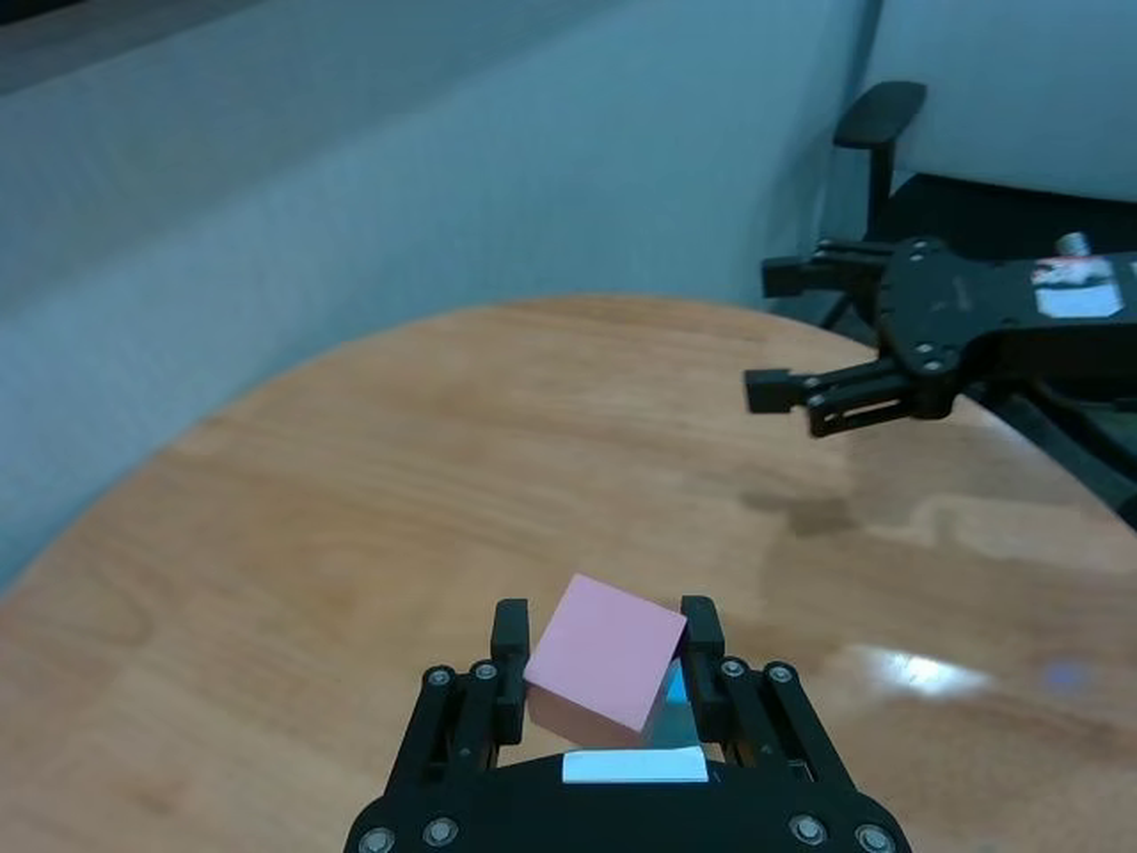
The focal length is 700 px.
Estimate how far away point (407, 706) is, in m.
0.310
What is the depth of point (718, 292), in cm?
107.6
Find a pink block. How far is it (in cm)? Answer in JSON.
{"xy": [597, 665], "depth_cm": 16.0}
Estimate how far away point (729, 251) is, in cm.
105.3
